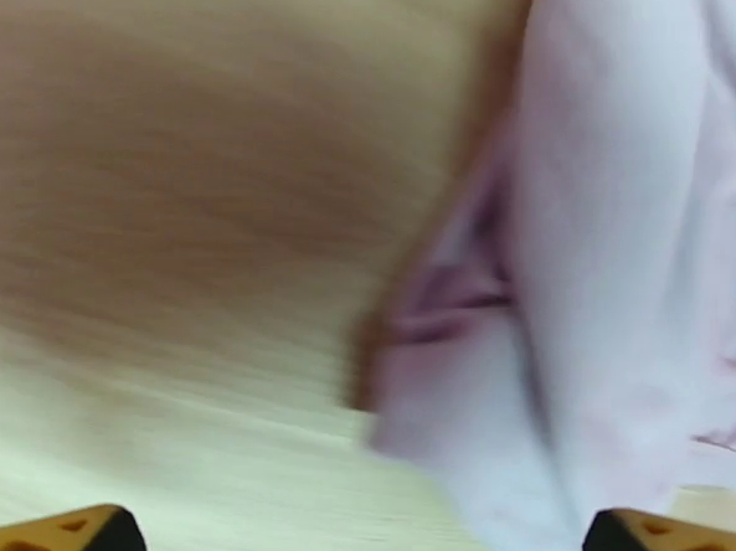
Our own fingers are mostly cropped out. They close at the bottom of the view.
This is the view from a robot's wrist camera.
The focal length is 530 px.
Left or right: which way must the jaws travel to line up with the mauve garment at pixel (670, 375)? For the mauve garment at pixel (670, 375), it's right.
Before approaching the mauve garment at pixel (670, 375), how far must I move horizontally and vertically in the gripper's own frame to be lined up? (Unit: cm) Move the gripper 14.4 cm right and 4.6 cm down.
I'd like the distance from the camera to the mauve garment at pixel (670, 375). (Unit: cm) 20.7 cm from the camera.
